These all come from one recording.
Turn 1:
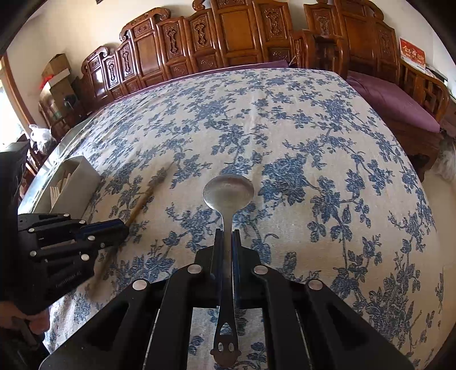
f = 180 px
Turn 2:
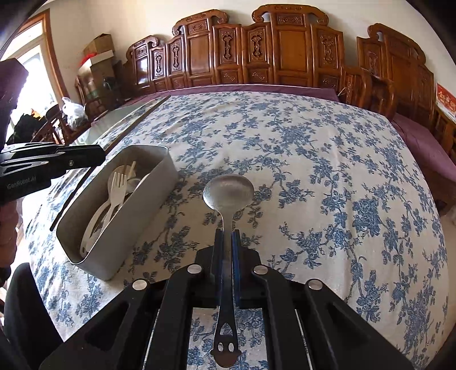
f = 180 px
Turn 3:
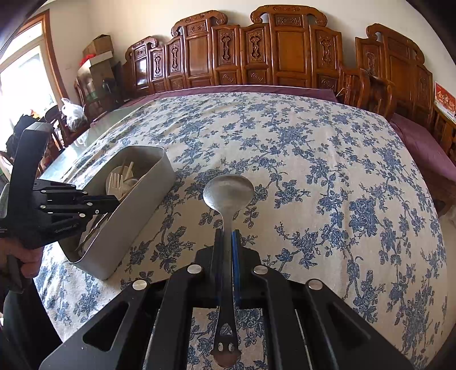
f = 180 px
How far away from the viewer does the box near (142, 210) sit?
about 21.2 cm

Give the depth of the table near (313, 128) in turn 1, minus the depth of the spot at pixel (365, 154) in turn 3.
-4.6 cm

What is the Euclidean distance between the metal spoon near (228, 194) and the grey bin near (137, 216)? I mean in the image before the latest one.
about 12.7 cm

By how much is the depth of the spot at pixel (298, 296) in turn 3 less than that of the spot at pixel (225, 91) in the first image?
28.7 cm

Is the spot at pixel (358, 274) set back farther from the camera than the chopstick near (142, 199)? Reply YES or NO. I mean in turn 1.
NO

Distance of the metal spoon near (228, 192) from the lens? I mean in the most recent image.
about 15.0 cm

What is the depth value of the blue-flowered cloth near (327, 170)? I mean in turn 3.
about 24.3 cm

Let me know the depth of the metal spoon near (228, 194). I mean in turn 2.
about 14.9 cm

